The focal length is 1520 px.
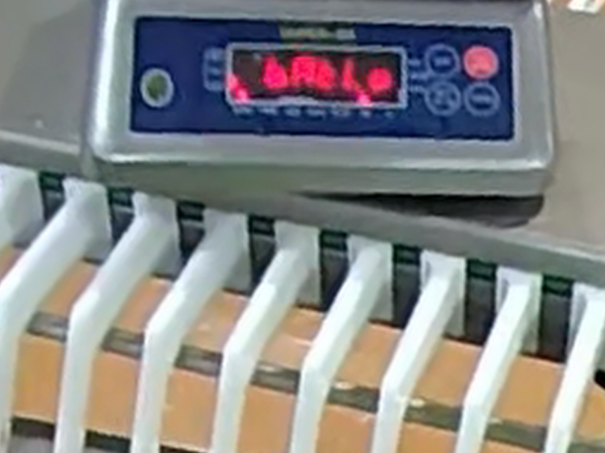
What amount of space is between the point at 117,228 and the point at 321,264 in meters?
0.111

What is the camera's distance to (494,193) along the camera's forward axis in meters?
0.739

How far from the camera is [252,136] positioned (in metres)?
0.730

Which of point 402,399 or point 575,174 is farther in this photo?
point 575,174

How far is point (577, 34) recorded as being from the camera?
0.930 meters

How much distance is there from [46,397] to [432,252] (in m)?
0.559

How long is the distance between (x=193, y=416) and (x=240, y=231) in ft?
1.714

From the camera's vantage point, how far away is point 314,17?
0.761 meters

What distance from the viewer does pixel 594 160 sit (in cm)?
78.4

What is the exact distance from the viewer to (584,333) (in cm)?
73.8

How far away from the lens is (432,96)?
0.737 m

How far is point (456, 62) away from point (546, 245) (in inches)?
3.95

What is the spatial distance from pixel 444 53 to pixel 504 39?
30mm

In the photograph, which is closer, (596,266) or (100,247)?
(596,266)

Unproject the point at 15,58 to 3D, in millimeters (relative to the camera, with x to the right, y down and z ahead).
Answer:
(-161, -95, 875)

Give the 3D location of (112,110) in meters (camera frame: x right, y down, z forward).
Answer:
(-0.093, -0.057, 0.759)

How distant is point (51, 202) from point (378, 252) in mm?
181

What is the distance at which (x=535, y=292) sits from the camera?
0.739 m

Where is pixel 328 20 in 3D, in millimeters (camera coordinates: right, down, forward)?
(13, -104, 763)

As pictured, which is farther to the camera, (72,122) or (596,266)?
(72,122)

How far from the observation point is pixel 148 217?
78.7cm
